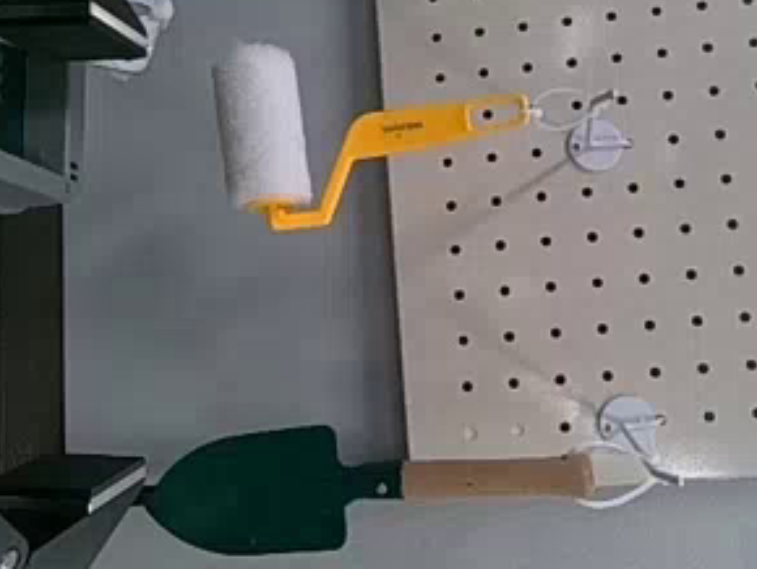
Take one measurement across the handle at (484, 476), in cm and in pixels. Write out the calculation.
Real size ≈ 8.7 cm
Endpoints: (403, 476), (591, 476)
Size in the image = 591 - 403 = 188 px
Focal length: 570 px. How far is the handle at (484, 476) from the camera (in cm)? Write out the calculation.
Distance = focal length × real size / size in the image = 570 × 8.7 / 188 = 26.4 cm
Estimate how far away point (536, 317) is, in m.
0.35
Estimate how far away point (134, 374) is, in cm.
41.1
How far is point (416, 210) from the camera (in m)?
0.37
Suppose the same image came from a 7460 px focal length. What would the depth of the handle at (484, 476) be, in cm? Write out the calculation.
Distance = focal length × real size / size in the image = 7460 × 8.7 / 188 = 345.2 cm
